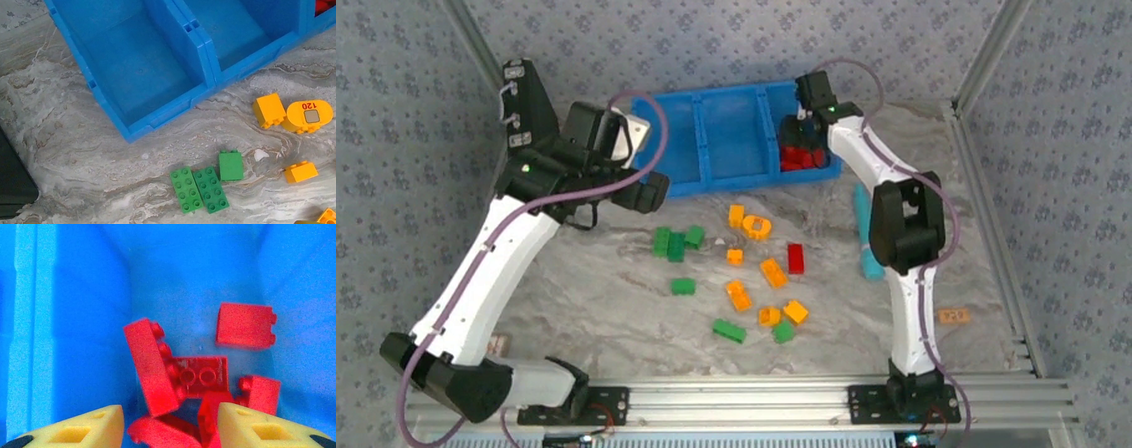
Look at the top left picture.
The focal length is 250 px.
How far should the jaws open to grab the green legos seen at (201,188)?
3.2 cm.
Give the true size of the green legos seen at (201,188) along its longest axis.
6.3 cm.
